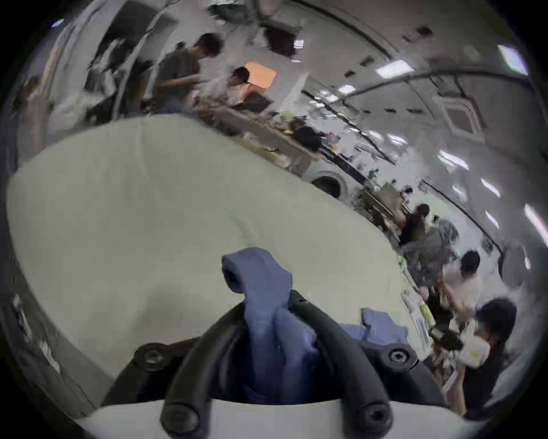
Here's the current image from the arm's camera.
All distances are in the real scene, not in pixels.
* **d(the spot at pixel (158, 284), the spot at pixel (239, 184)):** 410mm
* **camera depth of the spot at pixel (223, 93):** 1331mm
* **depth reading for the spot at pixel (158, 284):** 189mm
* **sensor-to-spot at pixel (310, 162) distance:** 1343mm
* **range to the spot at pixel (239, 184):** 535mm
